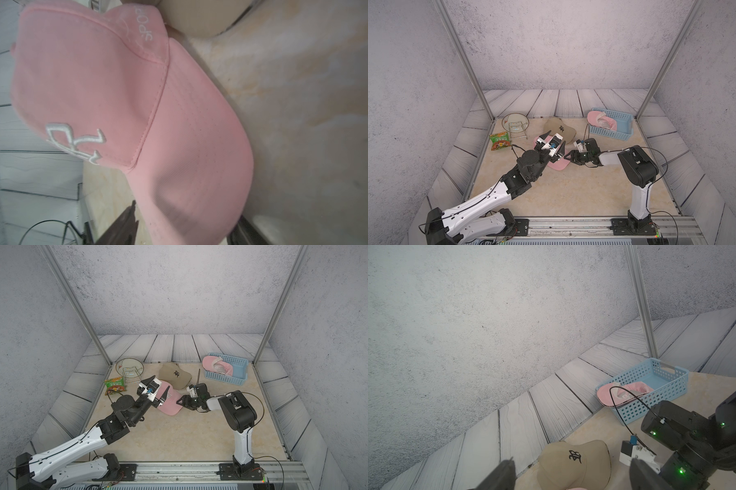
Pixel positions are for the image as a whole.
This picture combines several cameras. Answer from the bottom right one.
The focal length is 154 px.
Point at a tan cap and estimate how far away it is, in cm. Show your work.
Location: (571, 465)
Edges: (536, 473), (610, 463)
Size in the image = sqrt((610 - 536)^2 + (473 - 463)^2) = 75 px
Actual size ≈ 21.4 cm
Distance = focal length * actual size / size in the image = 154 * 21.4 / 75 = 43.9 cm
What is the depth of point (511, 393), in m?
0.759
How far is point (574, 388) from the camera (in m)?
0.714
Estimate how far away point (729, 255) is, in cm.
54.2
